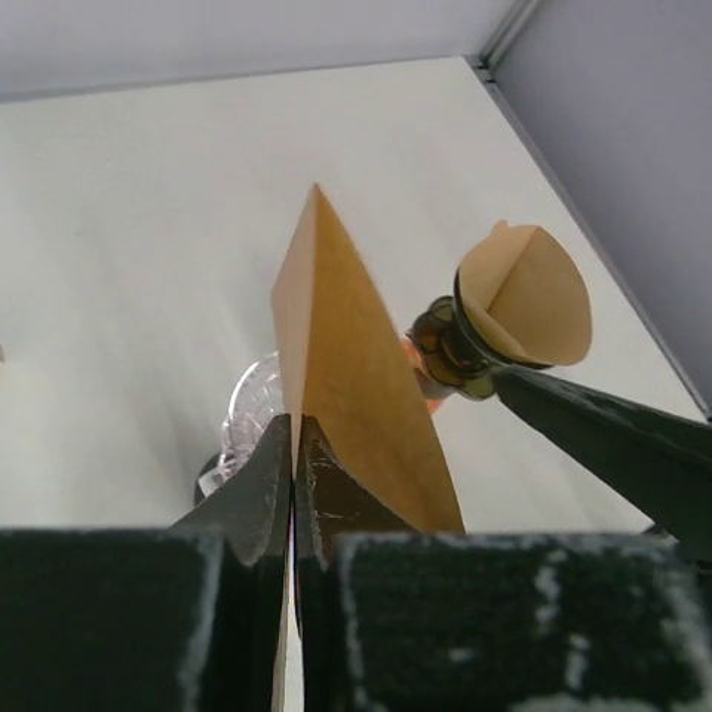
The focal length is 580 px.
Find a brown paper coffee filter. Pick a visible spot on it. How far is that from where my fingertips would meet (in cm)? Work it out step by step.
Where the fingertips would meet: at (294, 429), depth ≈ 14.9 cm
Brown paper coffee filter: at (525, 300), depth ≈ 45.1 cm
Ahead = object depth − fingertip depth = 45.1 − 14.9 = 30.2 cm
Right of the fingertips ≈ 17.7 cm
Down from the fingertips ≈ -6.4 cm
Straight-line distance = √(ahead² + right² + down²) = √(30.2² + 17.7² + (-6.4)²) = 35.6 cm
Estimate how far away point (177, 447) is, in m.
0.52
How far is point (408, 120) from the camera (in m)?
0.80
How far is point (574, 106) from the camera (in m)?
0.86
